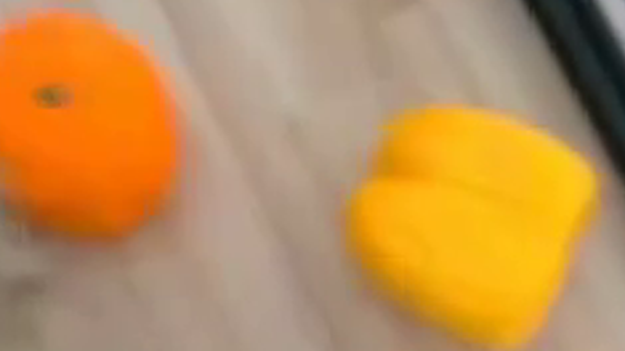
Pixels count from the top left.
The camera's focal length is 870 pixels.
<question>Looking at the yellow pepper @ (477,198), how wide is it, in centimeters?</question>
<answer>7.0 centimeters.</answer>
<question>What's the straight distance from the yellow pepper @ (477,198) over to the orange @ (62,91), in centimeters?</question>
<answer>13.9 centimeters.</answer>
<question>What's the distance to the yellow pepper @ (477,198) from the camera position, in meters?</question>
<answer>0.274 meters.</answer>
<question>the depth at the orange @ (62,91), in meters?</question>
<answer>0.283 meters.</answer>
